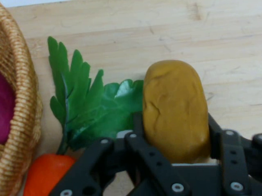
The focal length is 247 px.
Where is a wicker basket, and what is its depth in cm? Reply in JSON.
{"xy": [24, 102], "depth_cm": 15.7}
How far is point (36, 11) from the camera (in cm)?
27.8
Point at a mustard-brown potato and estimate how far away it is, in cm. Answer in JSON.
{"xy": [174, 106], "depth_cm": 16.4}
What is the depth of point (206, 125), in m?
0.16
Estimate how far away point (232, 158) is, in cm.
11.3
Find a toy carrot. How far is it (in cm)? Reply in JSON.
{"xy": [45, 176], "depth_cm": 17.8}
